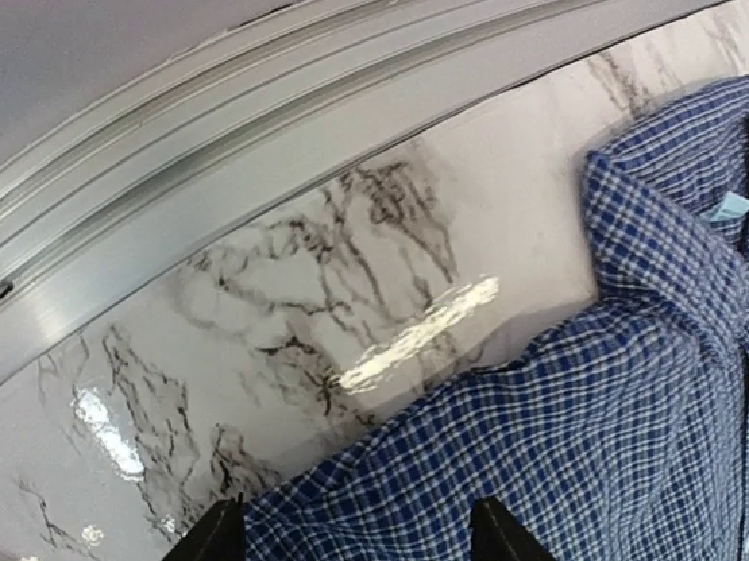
Operator: What's the left-right separation from the fingertips to the garment at [609, 437]? Answer in a sentence.
Robot: The left-right offset of the garment at [609, 437] with respect to the end effector is 8.8 cm to the right.
Operator: What advance is still needed to bring the fingertips level with the garment at [609, 437]? Answer in a sentence.
Robot: The garment at [609, 437] lies ahead of the gripper tips, along the gripper axis, by 3.9 cm.
